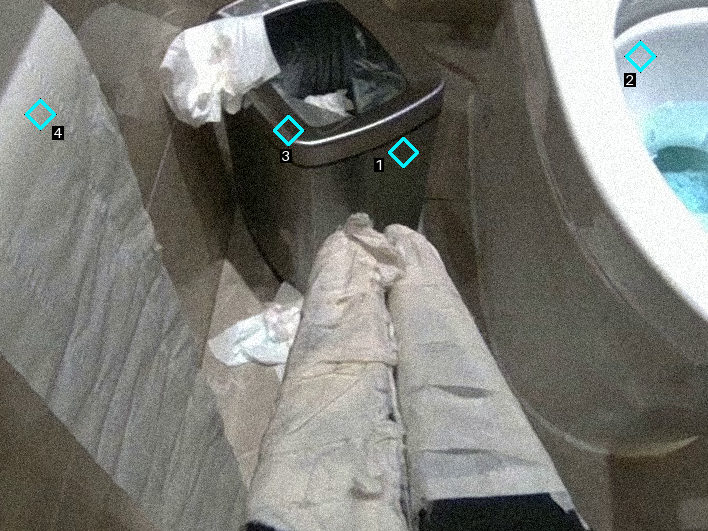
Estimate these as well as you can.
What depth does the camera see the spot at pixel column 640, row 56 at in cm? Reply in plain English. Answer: Looks like 62.0 cm.
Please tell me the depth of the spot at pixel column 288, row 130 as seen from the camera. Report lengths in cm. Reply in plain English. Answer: Roughly 61.9 cm from the viewpoint.
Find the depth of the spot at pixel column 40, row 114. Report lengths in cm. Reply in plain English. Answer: Its depth is about 21.4 cm.
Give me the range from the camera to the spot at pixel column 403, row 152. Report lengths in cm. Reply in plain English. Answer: Close to 68.0 cm.
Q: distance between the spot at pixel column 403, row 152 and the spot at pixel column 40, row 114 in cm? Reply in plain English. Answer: Estimated: 49.3 cm.
